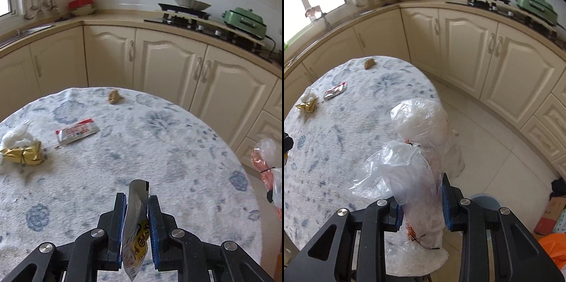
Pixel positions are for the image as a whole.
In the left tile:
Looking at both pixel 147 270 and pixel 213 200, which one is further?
pixel 213 200

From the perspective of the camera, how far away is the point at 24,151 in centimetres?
23.1

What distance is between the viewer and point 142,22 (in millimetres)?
794

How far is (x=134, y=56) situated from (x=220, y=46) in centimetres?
51.5

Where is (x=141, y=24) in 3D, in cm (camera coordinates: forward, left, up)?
(79.4, -1.0, 65.1)

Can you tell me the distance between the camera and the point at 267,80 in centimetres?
66.4

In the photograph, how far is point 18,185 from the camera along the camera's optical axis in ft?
0.710

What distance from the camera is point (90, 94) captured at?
397mm

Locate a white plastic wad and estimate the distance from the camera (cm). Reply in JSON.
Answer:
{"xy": [16, 136], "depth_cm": 24.5}

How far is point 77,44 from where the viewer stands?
0.975 metres

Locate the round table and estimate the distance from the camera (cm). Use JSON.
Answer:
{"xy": [162, 150], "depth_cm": 29.9}

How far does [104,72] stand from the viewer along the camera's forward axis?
3.773 ft

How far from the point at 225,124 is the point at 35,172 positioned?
1036mm

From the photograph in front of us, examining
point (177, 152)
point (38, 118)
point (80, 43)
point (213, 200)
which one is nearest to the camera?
point (213, 200)

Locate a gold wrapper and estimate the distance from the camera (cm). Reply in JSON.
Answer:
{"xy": [23, 154], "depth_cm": 22.9}

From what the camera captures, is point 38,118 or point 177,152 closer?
point 177,152

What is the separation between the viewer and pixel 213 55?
0.745 meters

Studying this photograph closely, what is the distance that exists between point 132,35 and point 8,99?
0.772 metres

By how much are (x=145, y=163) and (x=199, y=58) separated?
30.14 inches

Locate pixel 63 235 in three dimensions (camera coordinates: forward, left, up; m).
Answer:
(0.183, 0.101, -0.122)
